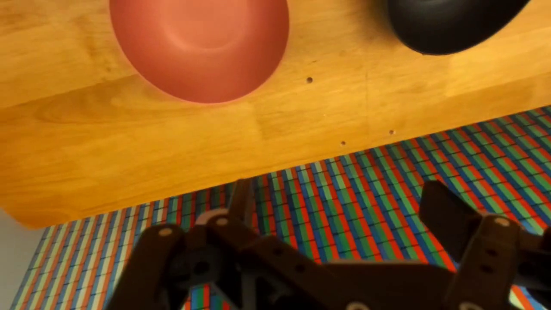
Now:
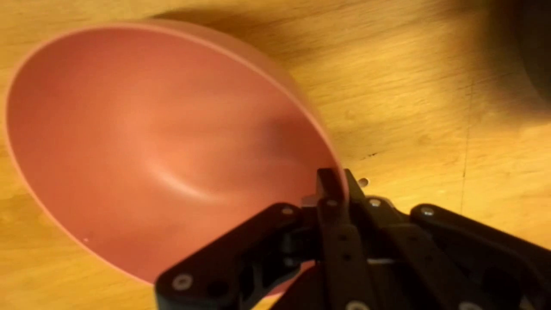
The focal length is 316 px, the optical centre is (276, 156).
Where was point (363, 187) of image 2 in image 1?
[309, 83]
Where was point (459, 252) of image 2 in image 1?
on the gripper
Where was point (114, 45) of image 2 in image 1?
out of view
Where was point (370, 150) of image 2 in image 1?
[313, 59]
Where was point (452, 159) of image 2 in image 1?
[359, 66]
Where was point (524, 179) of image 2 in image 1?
[400, 80]
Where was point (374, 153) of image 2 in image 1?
[315, 61]
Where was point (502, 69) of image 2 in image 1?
[381, 11]
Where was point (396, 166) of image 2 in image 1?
[328, 70]
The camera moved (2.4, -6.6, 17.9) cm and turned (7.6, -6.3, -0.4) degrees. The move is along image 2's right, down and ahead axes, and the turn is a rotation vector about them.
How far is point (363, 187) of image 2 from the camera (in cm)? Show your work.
Same point in image 1: (309, 83)
Lens distortion: small
Without the rotation = (309, 83) rotated by (-7.6, 6.3, 0.4) degrees = (344, 126)
Shift in y = 126 - 187 = -61 px
Pixels from centre = 126 - 156 = -30 px
Depth = (focal length * move down - pixels from centre * move ahead) / shift = (316 * (-6.6) - (-30) * 17.9) / (-61) = (-2085.6 - (-537)) / (-61) = -1548.6 / (-61) = 25.4 cm
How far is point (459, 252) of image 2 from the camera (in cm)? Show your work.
Same point in image 1: it moves with the camera, so can't triangulate
Estimated depth ≈ 10.8 cm
